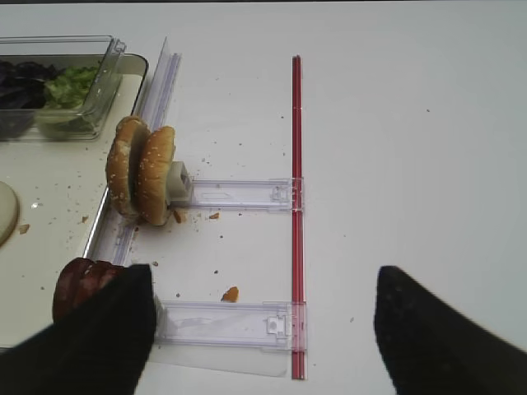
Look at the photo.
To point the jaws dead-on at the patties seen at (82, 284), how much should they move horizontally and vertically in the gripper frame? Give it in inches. left by 5.1in / down by 3.9in
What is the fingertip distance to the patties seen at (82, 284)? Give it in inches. 8.6in
